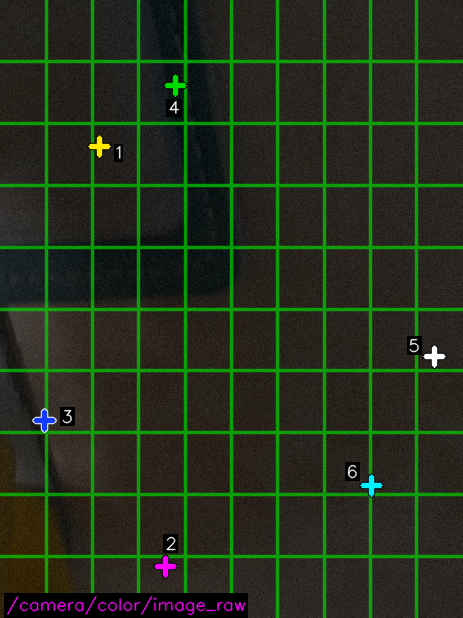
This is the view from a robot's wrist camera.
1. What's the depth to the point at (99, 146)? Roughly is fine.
10 cm
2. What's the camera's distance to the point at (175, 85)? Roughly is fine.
9 cm
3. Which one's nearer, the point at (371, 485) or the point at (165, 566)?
The point at (371, 485)
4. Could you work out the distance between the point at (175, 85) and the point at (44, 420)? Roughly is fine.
6 cm
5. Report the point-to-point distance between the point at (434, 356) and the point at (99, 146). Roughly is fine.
5 cm
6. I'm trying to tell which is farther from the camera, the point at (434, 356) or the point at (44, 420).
The point at (44, 420)
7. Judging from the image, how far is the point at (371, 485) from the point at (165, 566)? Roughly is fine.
4 cm
